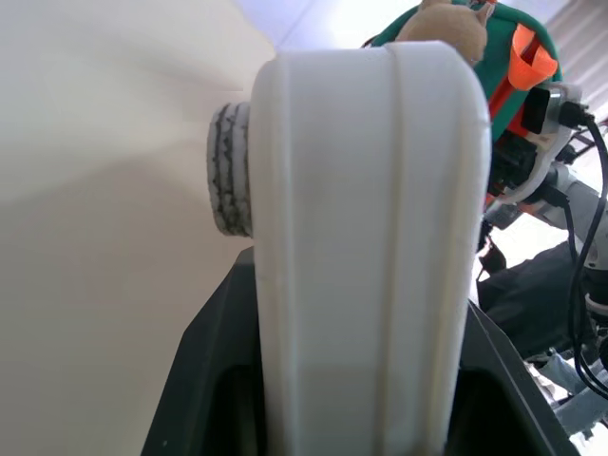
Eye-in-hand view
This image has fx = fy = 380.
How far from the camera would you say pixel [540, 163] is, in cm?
about 29.0 centimeters

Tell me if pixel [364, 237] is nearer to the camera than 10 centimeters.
yep

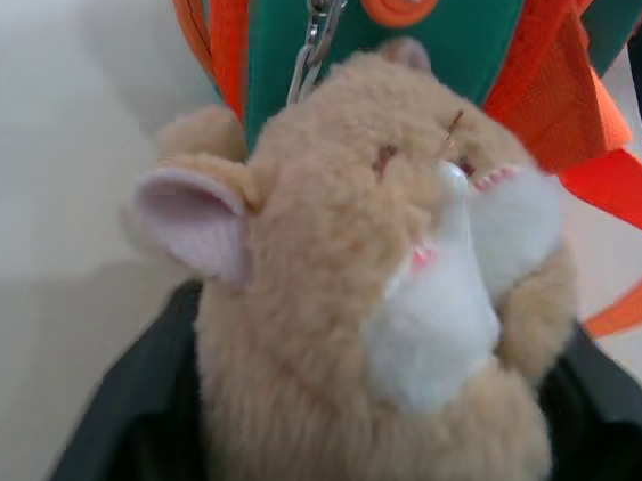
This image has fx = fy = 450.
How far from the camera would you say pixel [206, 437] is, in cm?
about 6.3 centimeters

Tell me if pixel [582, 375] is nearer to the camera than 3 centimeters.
nope

